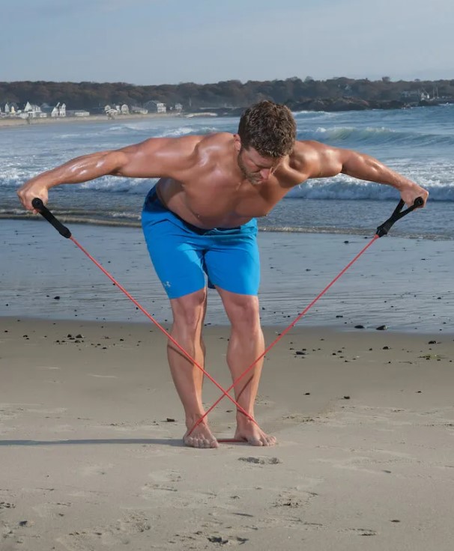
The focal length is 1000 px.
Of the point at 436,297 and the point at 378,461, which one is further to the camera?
the point at 436,297

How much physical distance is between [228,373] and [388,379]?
1.02 m

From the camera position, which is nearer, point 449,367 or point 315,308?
point 449,367

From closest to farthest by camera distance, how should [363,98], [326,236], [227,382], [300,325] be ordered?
[227,382], [300,325], [326,236], [363,98]

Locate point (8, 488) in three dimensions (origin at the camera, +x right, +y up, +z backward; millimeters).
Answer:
(-815, -795, -3734)

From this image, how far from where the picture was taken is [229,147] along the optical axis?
4.36 meters

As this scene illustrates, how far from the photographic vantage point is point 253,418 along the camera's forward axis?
4777 millimetres

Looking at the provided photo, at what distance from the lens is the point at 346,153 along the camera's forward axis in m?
4.65

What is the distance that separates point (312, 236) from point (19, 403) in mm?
8121

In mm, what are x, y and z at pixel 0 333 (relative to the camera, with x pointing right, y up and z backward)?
(-1797, -460, -7934)

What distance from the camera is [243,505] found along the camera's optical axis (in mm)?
3547

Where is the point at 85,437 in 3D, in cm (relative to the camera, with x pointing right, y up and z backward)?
(-67, -77, -473)

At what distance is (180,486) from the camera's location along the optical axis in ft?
12.4

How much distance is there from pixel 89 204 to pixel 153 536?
16773 millimetres

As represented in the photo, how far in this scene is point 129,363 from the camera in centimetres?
673

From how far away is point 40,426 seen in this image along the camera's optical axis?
4.97 metres

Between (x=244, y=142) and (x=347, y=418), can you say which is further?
(x=347, y=418)

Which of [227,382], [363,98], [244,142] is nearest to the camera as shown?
[244,142]

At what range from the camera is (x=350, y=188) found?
18844 mm

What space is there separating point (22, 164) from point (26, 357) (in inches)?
1025

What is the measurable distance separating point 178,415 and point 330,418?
2.65 ft

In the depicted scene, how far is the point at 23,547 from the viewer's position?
3.14 metres

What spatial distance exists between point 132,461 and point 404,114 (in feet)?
148
